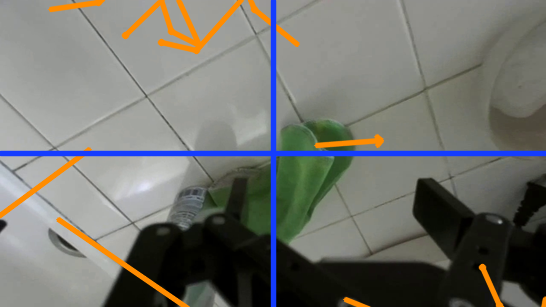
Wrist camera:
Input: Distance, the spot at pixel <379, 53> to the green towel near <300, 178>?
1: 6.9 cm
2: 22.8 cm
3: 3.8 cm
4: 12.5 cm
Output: 4
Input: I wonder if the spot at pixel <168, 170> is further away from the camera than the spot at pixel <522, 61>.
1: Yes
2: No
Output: 1
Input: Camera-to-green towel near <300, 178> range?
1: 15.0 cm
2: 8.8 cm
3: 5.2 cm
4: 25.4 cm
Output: 4
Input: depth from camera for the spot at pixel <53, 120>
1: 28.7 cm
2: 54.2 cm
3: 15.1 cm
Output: 1
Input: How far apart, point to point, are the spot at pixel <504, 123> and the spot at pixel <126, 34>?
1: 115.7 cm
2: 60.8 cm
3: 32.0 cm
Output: 3
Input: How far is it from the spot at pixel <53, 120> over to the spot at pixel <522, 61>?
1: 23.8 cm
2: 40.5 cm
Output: 2
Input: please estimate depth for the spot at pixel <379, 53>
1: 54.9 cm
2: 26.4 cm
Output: 2
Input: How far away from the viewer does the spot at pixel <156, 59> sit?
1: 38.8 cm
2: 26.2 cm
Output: 2
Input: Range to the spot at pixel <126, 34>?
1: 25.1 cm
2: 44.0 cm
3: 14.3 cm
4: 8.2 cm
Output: 1
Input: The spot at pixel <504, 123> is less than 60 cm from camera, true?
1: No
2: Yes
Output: 2
